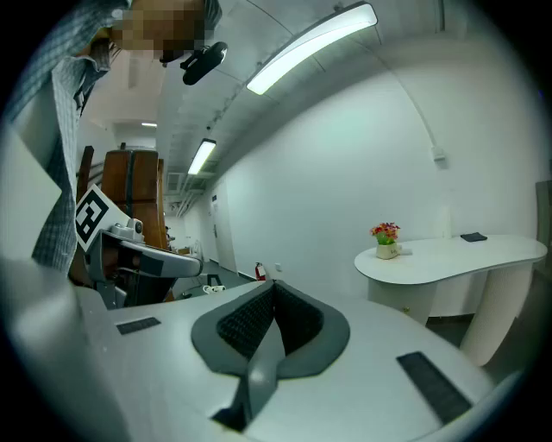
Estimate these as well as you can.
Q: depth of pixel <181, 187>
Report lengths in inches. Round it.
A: The depth is 134 in.
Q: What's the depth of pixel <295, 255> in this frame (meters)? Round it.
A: That's 1.48 m.
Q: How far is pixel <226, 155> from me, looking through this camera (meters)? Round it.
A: That's 2.56 m.
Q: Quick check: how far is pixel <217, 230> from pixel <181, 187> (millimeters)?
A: They're about 1857 mm apart.
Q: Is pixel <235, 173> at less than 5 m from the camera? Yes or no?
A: yes
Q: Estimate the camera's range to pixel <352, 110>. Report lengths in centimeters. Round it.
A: Around 85 cm.
